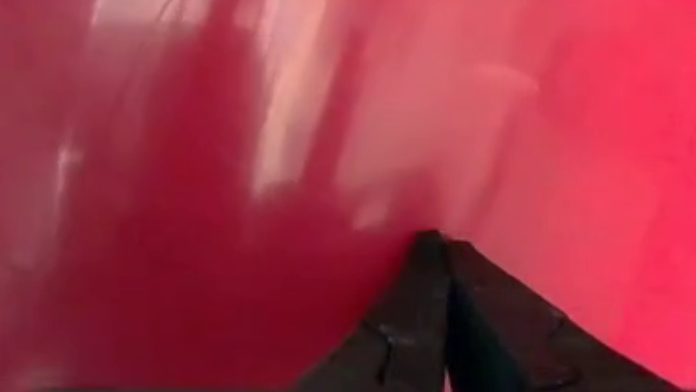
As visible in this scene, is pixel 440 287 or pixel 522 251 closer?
pixel 440 287

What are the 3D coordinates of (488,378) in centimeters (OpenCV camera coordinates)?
(1.7, 2.2, 7.2)

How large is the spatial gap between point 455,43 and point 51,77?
0.064m

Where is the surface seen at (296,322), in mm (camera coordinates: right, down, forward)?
(-8, 21, 104)

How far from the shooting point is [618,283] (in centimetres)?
12.3

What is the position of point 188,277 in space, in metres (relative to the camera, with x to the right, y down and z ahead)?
(-0.025, 0.013, 0.099)

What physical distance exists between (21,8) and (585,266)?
0.355 ft

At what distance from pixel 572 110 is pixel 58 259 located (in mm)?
93

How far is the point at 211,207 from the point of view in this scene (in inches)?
3.87

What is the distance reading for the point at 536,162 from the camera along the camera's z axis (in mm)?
113

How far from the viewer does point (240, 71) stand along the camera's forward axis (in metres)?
0.095

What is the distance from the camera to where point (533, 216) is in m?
0.115

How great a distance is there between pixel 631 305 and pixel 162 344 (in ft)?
0.307

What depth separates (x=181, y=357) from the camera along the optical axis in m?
0.100

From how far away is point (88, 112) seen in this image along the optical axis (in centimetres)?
9.1

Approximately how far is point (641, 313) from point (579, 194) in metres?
0.032

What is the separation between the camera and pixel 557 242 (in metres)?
0.118

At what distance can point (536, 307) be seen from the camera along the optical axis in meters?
0.076

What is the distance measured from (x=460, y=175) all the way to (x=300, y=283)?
1.36 inches
